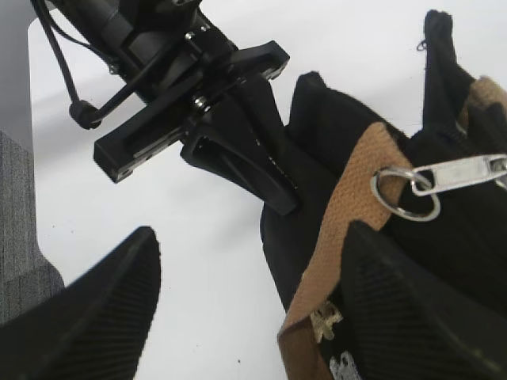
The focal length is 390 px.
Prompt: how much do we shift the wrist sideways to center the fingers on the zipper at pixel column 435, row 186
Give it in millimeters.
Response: right: 62 millimeters

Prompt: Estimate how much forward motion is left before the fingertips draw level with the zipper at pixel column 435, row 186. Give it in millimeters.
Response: 16 millimeters

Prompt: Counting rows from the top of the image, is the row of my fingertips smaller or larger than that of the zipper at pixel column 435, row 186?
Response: larger

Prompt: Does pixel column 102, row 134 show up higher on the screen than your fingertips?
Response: yes

